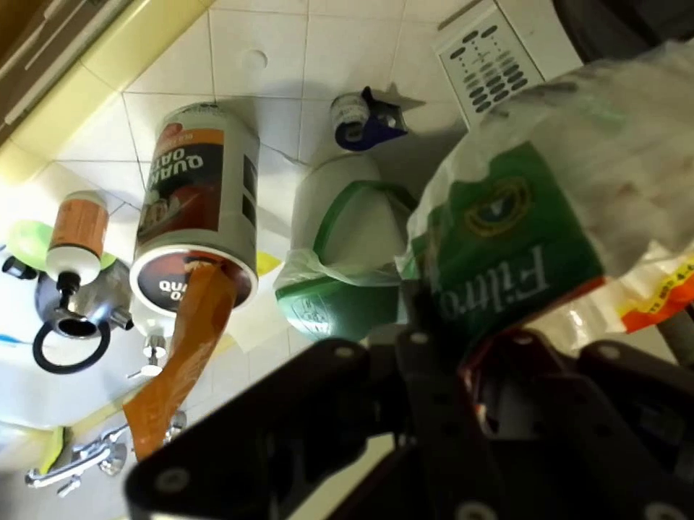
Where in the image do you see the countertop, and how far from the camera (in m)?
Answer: (265,55), 0.627m
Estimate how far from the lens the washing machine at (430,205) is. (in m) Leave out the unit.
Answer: can't see any washing machine
